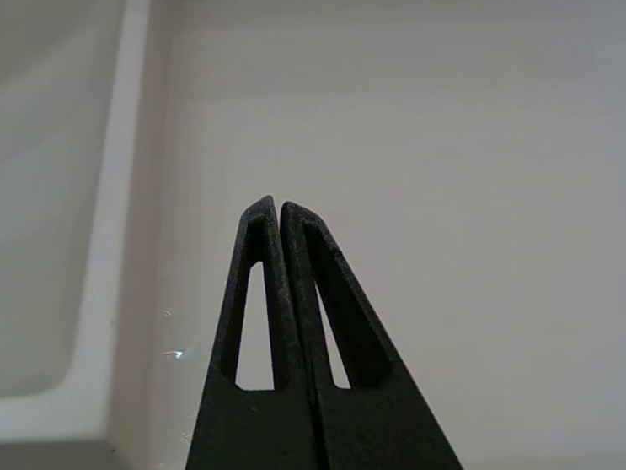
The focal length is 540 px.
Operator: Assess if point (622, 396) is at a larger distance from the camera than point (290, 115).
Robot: No
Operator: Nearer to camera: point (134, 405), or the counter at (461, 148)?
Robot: Point (134, 405)
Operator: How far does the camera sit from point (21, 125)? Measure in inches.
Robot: ~14.5 inches
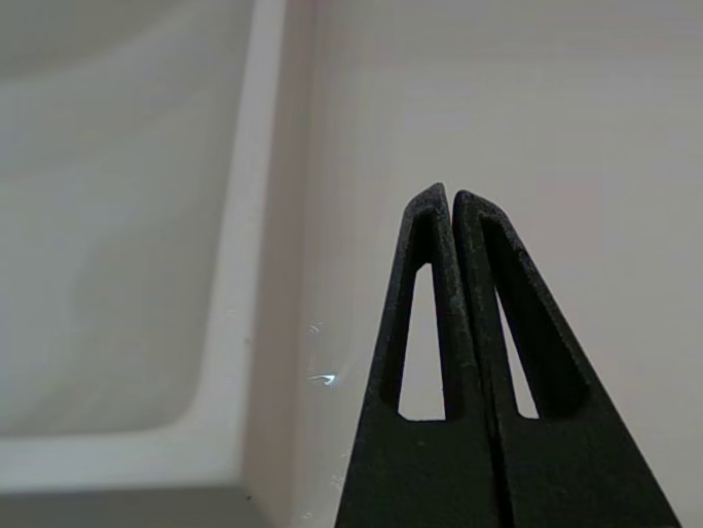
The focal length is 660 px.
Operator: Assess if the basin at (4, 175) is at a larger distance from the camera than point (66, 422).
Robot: Yes
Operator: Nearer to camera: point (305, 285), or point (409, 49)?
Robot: Point (305, 285)
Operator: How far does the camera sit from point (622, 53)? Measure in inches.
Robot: ~13.5 inches
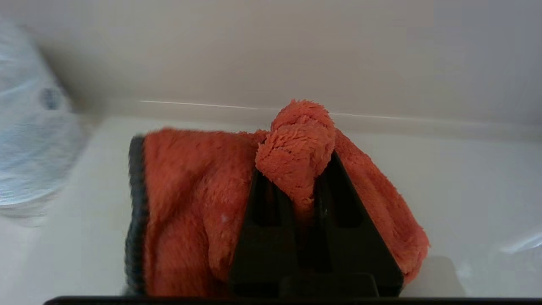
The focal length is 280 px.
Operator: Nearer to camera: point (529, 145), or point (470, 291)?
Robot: Point (470, 291)
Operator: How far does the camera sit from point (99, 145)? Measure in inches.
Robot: ~6.8 inches
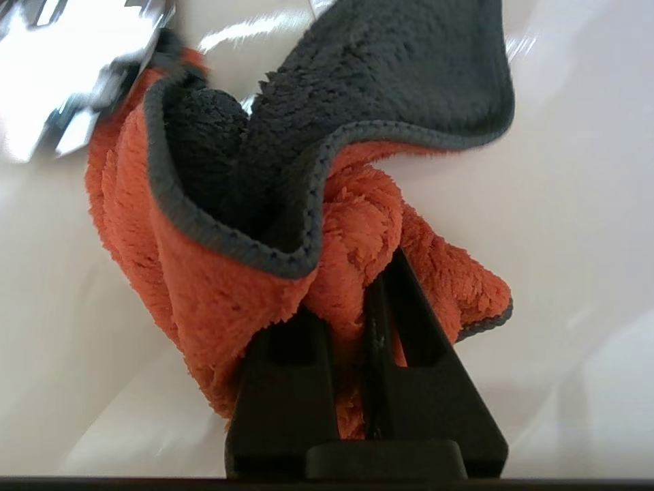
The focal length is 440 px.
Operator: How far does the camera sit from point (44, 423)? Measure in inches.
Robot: ~5.4 inches
